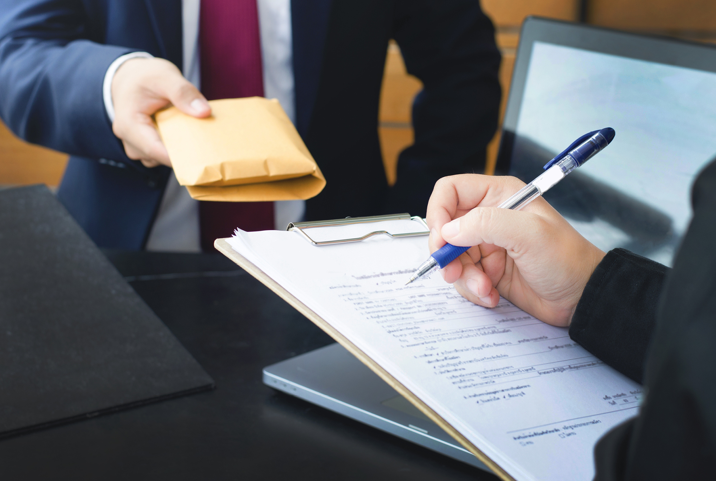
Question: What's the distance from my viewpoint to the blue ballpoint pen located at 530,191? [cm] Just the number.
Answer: 52.6

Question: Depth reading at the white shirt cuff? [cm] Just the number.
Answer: 75.1

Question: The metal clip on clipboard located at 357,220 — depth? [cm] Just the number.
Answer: 56.9

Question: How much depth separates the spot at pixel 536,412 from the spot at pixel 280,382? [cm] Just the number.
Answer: 10.9

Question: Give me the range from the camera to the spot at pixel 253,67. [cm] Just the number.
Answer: 93.4

